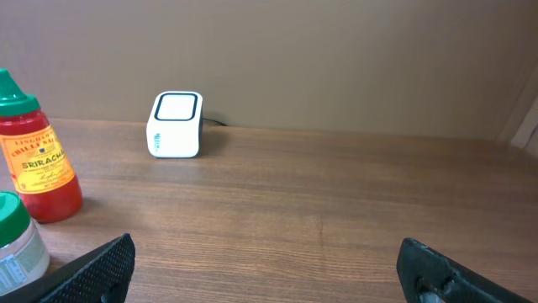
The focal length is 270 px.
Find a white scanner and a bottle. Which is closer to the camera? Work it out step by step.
White scanner: at (174, 122), depth ≈ 47.9 cm
Bottle: at (45, 180), depth ≈ 31.3 cm
Depths: 31.3 < 47.9
Closer to the camera: bottle
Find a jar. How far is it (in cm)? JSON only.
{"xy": [25, 257], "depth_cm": 24.2}
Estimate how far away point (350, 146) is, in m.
0.566
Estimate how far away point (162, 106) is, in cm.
50.8
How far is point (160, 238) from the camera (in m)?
0.325
